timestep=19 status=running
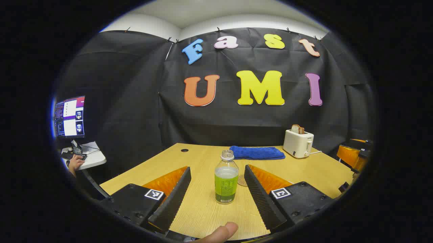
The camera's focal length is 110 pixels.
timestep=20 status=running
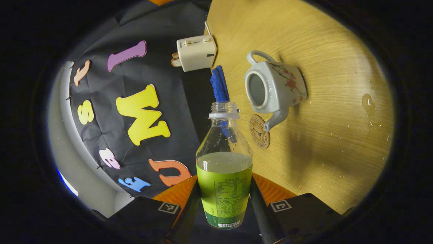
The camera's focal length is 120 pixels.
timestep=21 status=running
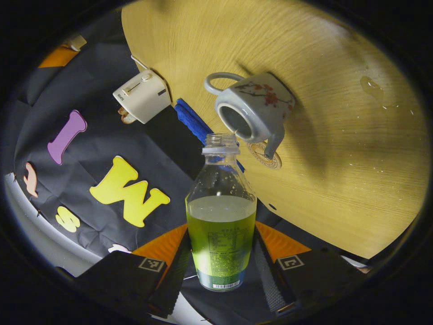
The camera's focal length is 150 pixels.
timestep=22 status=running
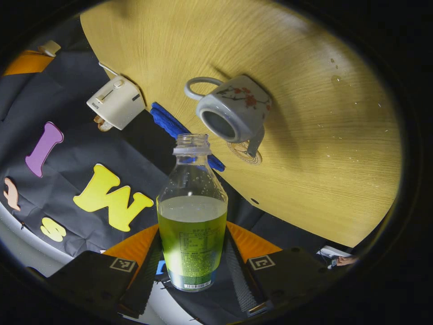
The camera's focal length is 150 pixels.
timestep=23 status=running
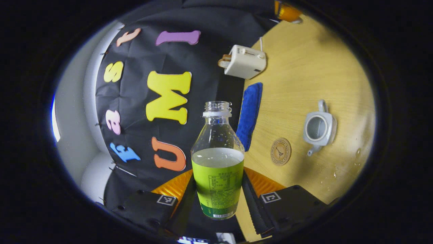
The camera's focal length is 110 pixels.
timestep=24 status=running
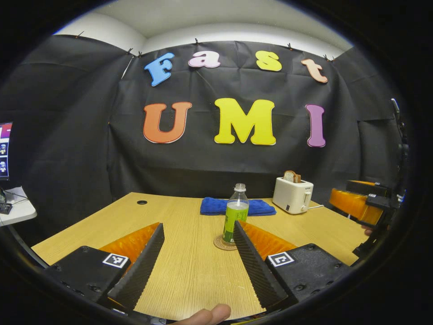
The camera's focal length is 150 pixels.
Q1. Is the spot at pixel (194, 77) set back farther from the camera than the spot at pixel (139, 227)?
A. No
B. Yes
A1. B. Yes

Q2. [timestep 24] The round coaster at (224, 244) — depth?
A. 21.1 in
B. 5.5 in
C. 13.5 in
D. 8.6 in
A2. C. 13.5 in

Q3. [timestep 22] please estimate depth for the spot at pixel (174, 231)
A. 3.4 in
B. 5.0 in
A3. A. 3.4 in

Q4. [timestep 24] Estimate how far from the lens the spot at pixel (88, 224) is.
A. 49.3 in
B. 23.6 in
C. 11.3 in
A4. C. 11.3 in

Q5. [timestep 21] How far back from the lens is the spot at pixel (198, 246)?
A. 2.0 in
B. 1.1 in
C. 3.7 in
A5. C. 3.7 in

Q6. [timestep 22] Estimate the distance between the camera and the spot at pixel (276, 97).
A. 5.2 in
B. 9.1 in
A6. A. 5.2 in

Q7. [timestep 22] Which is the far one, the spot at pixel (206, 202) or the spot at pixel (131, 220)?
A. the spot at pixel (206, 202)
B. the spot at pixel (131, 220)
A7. B. the spot at pixel (131, 220)

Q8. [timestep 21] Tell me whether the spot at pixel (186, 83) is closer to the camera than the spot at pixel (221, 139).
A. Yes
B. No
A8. B. No

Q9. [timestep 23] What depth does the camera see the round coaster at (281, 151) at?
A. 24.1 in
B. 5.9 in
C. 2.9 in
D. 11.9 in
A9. D. 11.9 in

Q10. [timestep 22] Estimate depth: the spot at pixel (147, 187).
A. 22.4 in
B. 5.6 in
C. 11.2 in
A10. A. 22.4 in

